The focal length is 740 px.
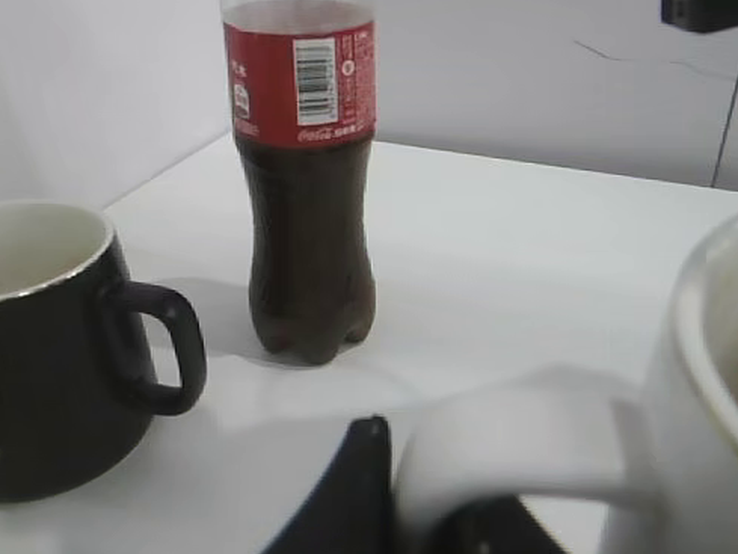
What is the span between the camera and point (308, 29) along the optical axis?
0.922ft

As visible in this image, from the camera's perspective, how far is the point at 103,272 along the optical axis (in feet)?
0.91

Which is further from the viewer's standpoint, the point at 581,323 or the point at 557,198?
the point at 557,198

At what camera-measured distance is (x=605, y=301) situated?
0.41 m

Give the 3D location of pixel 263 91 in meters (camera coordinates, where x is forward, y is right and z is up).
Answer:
(0.290, -0.041, 0.072)

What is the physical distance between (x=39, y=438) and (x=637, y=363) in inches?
10.44

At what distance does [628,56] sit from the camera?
547 mm

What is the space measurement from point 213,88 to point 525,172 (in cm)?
26.0

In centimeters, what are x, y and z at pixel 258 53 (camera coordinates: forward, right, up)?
(28.3, -4.2, 8.5)

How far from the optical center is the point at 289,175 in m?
0.31

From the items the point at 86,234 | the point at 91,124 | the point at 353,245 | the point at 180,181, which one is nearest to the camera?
the point at 86,234

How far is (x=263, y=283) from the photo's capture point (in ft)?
1.14

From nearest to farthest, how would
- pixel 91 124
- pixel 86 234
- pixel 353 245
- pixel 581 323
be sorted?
pixel 86 234
pixel 353 245
pixel 581 323
pixel 91 124

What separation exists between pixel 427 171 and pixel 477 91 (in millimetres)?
89

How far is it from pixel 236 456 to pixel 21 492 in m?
0.08

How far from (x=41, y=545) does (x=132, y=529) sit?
3.1 cm

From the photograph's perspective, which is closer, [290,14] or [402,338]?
[290,14]

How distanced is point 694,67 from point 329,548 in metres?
0.55

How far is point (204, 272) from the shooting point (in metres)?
0.44

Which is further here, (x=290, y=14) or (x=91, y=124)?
(x=91, y=124)

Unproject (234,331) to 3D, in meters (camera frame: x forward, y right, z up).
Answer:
(0.383, -0.069, -0.028)

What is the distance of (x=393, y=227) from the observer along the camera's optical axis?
1.590ft

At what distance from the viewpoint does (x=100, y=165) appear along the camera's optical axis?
1.637 ft
